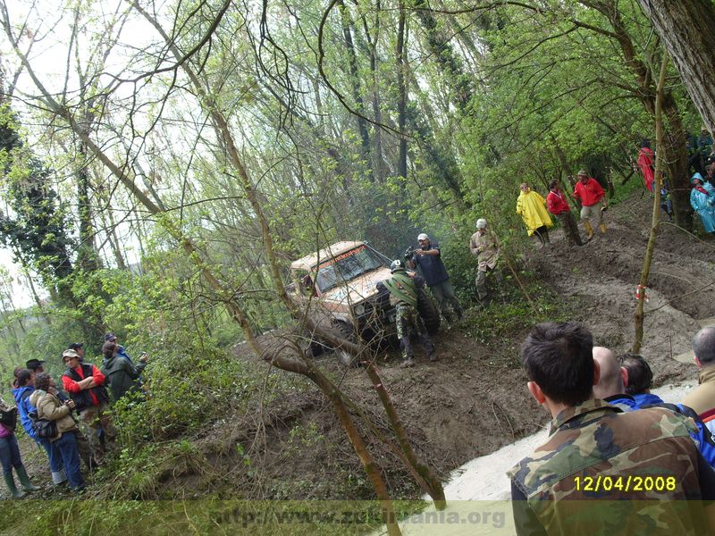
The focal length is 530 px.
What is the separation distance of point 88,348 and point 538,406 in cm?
1256

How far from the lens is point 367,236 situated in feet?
46.2

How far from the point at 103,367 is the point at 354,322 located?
4.71 meters

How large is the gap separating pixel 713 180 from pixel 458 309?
595cm

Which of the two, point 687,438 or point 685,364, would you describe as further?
point 685,364

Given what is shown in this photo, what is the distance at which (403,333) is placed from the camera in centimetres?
867

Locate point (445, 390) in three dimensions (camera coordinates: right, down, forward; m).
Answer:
(1.25, 1.75, 7.48)

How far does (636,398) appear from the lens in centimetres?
254

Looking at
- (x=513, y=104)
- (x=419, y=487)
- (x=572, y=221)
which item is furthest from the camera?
(x=572, y=221)

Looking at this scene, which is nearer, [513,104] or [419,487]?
[419,487]

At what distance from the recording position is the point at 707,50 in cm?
298

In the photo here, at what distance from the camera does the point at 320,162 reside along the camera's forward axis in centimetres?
935

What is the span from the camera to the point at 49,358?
50.6 feet

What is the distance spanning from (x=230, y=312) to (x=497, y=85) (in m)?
8.85

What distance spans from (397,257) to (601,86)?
6.20m

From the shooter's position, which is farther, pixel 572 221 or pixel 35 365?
pixel 572 221

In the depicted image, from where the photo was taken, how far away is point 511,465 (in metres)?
5.68

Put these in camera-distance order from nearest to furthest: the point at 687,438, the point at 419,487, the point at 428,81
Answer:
the point at 687,438 → the point at 419,487 → the point at 428,81

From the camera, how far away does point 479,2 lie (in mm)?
8031

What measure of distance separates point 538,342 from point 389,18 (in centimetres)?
1238

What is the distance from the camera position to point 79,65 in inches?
418

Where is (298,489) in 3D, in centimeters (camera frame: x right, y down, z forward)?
(-62, 234, 557)

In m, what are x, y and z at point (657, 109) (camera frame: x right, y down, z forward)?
(2.63, -1.39, 4.61)
